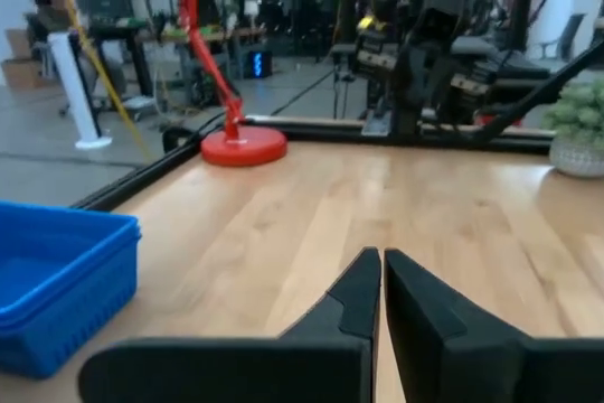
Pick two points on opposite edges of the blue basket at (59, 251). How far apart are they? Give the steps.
Physical span ≈ 12.7 cm
Edge pixels: (51, 374), (62, 209)
Span in the image = √((62 - 51)² + (374 - 209)²) = 165 px
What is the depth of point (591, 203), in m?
0.477
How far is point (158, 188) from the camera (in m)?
0.506
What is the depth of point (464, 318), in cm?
6.4
